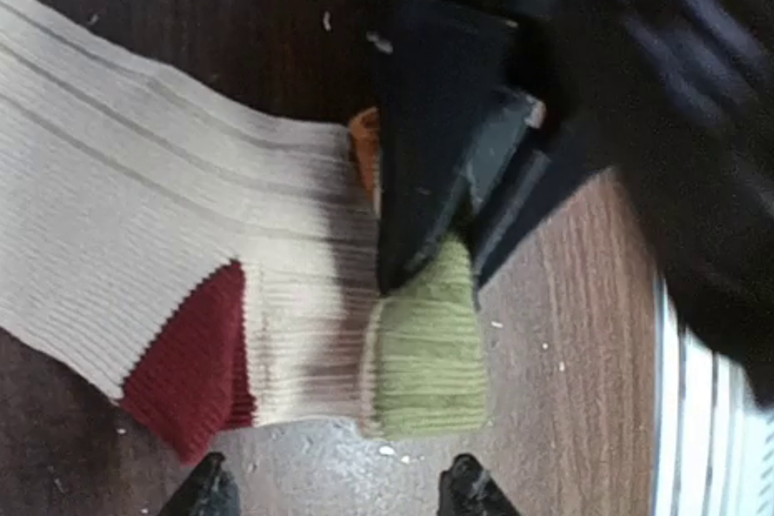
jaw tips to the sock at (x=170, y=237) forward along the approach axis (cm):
5.2
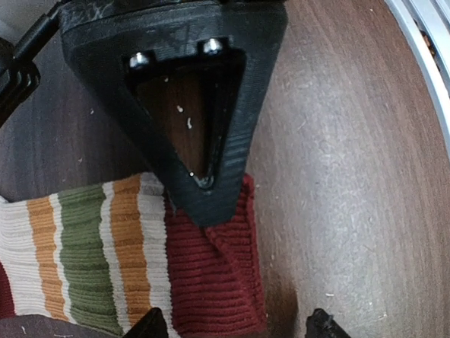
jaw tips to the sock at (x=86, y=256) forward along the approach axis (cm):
2.7
